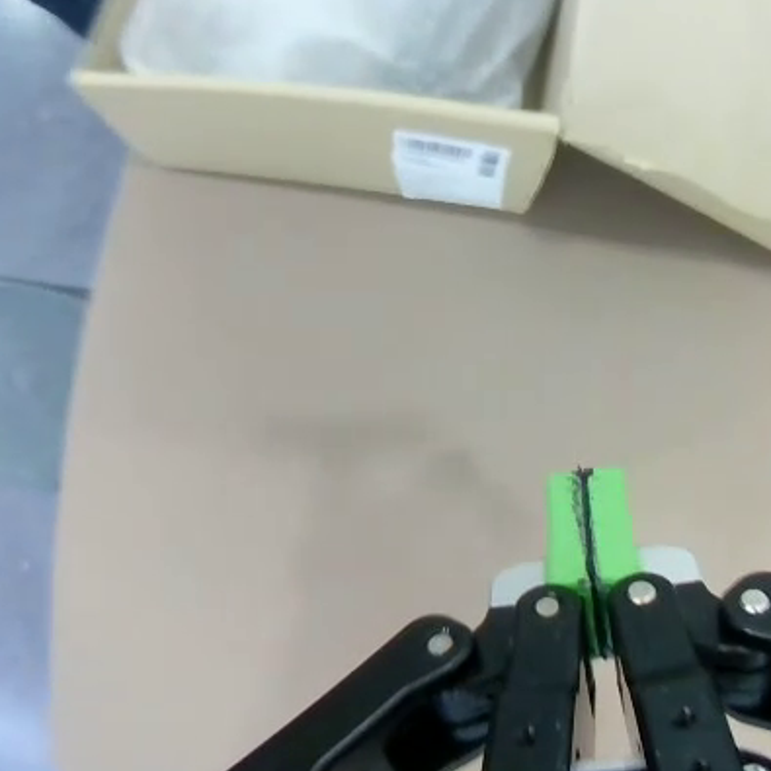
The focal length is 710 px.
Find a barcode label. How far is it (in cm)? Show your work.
Location: (447, 170)
Edges: (394, 162), (506, 175)
Apparent span = sqrt((506 - 394)^2 + (175 - 162)^2) = 113 px
Physical span ≈ 5.2 cm
Depth = focal length * physical span / apparent span = 710 * 5.2 / 113 = 32.7 cm
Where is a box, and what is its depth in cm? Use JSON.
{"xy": [707, 59], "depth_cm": 32.5}
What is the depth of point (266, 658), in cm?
34.5
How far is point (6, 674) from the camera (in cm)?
115.8
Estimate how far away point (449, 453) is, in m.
0.367
